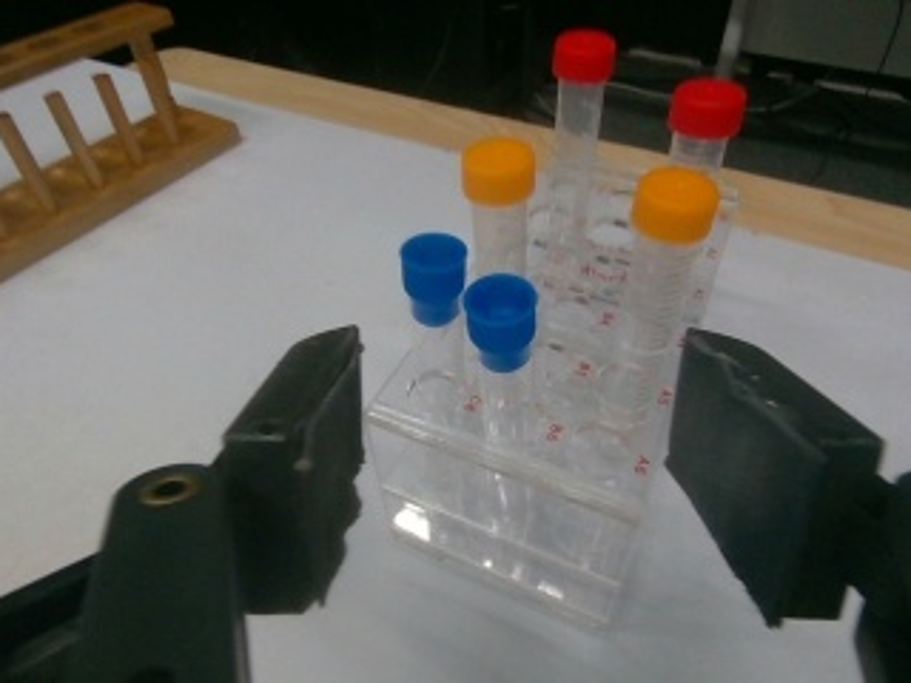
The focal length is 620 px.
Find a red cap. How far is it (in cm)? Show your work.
Pixel: (585, 46)
Edges: (553, 51), (613, 59)
Size in the image = sqrt((613 - 553)**2 + (59 - 51)**2) = 61 px
True size ~ 2.1 cm
Depth = focal length * true size / size in the image = 620 * 2.1 / 61 = 21.3 cm
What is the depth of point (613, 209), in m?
0.244
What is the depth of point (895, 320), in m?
0.292
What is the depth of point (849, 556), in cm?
7.0
